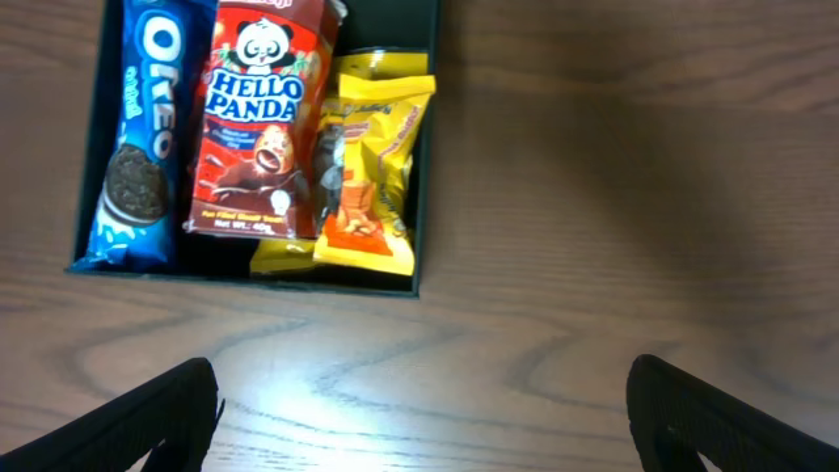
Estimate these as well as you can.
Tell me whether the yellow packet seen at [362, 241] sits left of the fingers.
yes

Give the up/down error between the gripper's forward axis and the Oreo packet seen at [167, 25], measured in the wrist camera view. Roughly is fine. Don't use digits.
eight centimetres up

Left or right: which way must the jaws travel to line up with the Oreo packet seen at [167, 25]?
left

